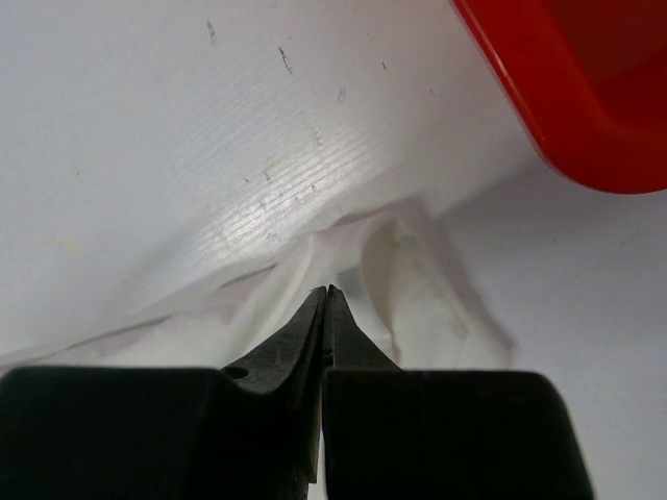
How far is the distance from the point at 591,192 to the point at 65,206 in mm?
262

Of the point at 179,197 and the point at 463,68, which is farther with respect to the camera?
the point at 179,197

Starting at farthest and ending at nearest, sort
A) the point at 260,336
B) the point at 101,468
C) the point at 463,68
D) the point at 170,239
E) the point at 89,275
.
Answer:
the point at 89,275
the point at 170,239
the point at 260,336
the point at 463,68
the point at 101,468

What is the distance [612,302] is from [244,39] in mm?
189

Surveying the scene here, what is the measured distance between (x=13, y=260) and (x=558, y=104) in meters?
0.303

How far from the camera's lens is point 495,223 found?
16.8 cm

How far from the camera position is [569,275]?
166 mm

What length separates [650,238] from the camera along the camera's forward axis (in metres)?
0.154

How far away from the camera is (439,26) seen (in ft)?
0.504

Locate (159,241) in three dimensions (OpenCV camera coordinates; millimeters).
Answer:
(-97, -4, 217)

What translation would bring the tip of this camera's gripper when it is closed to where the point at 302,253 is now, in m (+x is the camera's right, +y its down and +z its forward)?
(-0.012, -0.016, 0.027)

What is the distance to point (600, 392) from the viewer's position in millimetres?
176

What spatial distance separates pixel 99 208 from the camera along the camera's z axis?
0.222 metres

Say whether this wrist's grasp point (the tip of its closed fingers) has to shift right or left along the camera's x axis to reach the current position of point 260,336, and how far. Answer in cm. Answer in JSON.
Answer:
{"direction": "left", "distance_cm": 3.3}

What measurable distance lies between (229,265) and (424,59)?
131 millimetres

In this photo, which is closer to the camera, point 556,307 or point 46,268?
point 556,307

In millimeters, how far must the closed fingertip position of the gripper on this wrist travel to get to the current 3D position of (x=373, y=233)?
36

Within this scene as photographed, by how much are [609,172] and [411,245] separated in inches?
3.80

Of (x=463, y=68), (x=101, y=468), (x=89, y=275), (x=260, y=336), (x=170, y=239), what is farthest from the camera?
(x=89, y=275)

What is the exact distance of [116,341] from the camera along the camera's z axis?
0.779 ft

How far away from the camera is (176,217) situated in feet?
0.688

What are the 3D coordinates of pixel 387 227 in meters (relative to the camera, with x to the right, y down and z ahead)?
(0.019, -0.008, 0.171)

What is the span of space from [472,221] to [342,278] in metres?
0.059

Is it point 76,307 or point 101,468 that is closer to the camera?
point 101,468

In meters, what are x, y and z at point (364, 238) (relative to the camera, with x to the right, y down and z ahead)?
(0.009, -0.004, 0.165)

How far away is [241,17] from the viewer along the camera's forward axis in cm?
17.3

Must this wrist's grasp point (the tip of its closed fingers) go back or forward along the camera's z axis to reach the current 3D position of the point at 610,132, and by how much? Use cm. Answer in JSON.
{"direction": "back", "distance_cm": 6.7}
